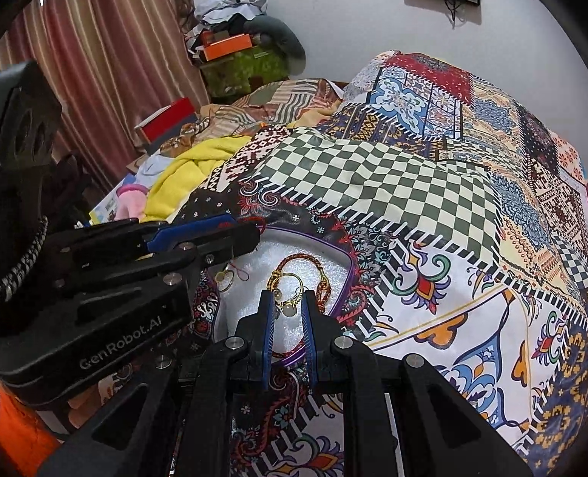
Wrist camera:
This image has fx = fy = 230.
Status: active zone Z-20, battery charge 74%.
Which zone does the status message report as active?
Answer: Z-20
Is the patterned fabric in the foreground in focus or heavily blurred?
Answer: In focus
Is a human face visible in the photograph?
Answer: No, no human face is visible.
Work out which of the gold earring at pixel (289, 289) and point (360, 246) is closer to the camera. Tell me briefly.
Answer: The gold earring at pixel (289, 289), I think.
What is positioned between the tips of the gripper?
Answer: A gold-coloured hoop with a small pendant
